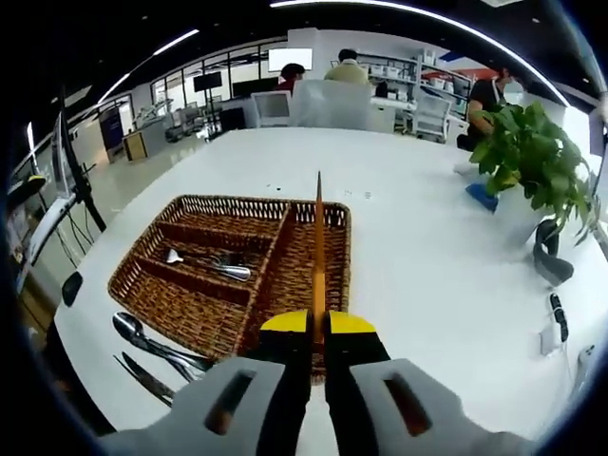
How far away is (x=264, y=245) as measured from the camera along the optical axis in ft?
0.912

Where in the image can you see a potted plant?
(531, 166)

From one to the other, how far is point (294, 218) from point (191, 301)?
0.214 meters

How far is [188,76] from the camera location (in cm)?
357.4

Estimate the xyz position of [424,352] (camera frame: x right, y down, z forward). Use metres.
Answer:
(0.134, 0.159, 0.178)

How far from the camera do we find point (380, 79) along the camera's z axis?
3171 mm

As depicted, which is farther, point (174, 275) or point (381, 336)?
point (174, 275)

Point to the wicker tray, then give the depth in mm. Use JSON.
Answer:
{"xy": [190, 294], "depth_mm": 233}

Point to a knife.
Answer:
[318, 243]

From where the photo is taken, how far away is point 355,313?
23.1cm

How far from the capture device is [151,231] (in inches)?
11.15

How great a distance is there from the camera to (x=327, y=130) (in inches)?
33.96

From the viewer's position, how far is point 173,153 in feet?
11.089

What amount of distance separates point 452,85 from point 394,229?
4.601 m

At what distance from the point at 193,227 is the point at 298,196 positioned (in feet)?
0.759

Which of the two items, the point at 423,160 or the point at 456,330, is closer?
the point at 456,330

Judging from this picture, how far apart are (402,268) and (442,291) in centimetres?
7.8

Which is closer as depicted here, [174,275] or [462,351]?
[462,351]

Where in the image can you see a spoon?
[157, 345]

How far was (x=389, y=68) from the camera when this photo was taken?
297.7 cm

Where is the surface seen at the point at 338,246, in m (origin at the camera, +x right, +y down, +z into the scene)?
(0.038, 0.037, 0.306)
